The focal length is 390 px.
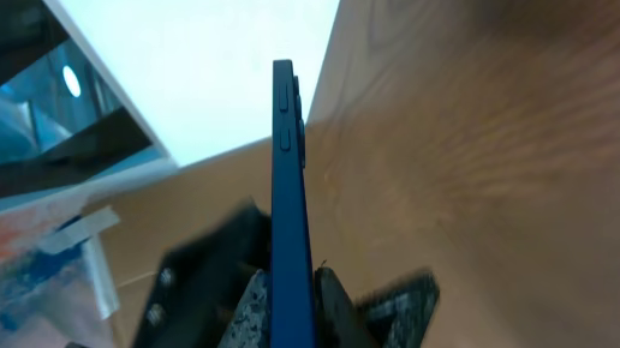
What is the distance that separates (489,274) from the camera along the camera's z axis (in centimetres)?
46.4

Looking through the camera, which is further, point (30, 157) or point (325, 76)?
point (30, 157)

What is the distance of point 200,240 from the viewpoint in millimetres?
181

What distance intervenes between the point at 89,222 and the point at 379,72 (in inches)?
29.18

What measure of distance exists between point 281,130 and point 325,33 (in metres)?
0.57

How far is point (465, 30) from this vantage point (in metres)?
0.36

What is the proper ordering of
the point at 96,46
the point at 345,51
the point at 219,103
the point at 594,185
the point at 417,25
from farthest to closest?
1. the point at 219,103
2. the point at 345,51
3. the point at 96,46
4. the point at 417,25
5. the point at 594,185

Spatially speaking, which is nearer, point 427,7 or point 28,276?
point 427,7

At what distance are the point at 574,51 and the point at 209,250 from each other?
0.27 m

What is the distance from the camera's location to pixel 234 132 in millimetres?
903

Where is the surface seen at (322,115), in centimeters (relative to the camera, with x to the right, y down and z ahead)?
(2.6, -13.0, 86.5)

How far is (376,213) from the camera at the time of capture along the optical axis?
750mm

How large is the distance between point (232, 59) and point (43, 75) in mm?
322

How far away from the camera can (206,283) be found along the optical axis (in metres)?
0.15

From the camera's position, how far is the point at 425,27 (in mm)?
407

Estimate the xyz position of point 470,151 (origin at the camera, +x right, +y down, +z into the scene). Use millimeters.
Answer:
(165, -23, 414)

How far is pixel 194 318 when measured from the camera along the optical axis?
0.495 feet

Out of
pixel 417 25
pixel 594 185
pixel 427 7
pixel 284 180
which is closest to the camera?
pixel 284 180

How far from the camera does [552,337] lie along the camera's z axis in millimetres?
400

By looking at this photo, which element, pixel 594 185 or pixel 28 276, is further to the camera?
pixel 28 276

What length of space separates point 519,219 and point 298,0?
39.0cm

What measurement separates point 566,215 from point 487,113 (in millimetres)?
108

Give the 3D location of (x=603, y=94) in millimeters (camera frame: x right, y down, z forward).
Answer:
(190, -52, 263)
